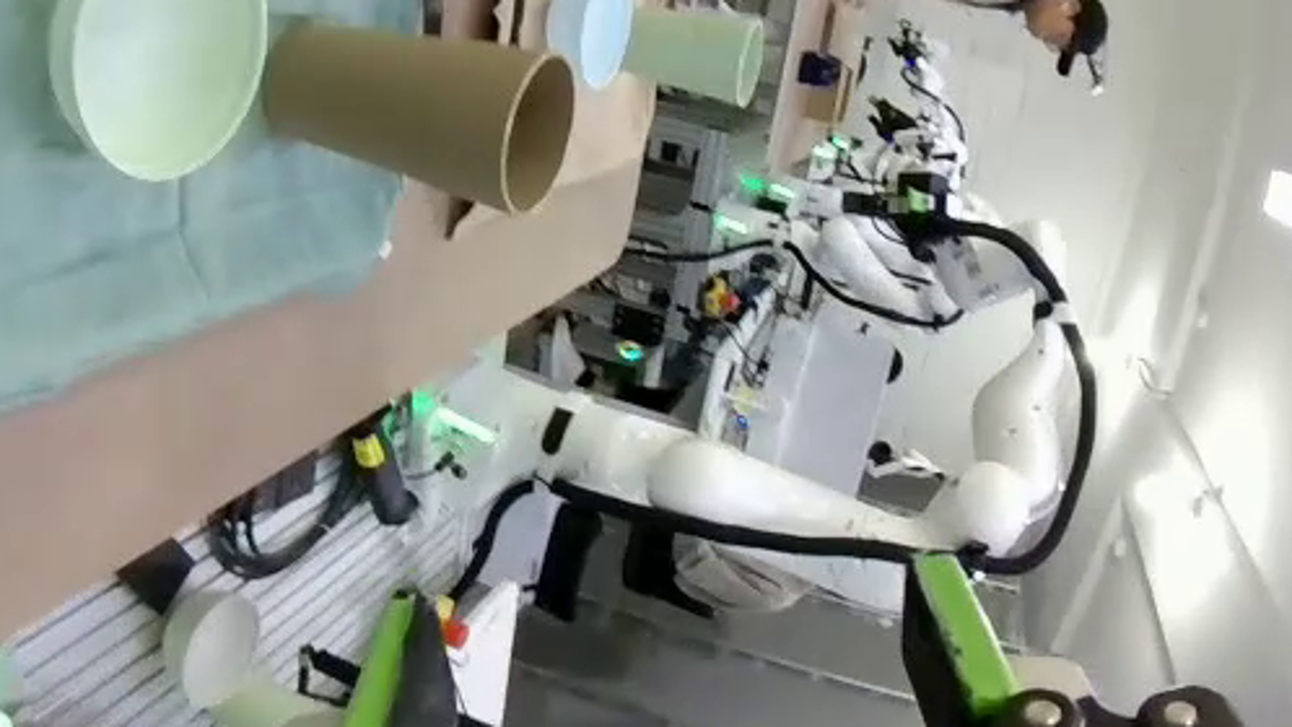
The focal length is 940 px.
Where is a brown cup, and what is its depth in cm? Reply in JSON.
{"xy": [470, 118], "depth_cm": 44.1}
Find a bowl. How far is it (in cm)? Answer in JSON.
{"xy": [159, 19], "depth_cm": 40.4}
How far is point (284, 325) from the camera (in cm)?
63.5
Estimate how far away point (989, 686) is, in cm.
10.7
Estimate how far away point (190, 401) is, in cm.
55.5
